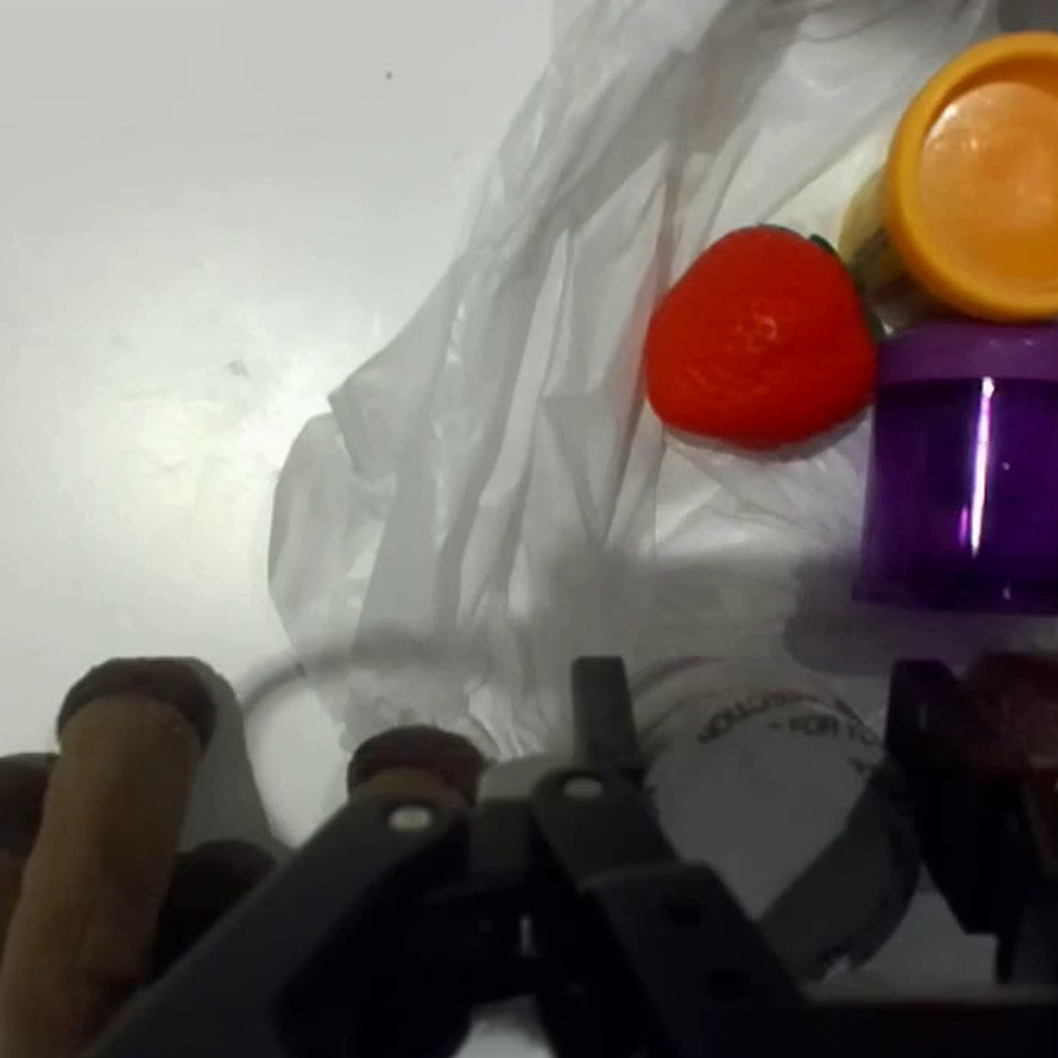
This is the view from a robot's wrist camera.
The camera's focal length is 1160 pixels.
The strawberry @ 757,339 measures 1.8 inches across.
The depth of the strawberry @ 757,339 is 8.8 inches.
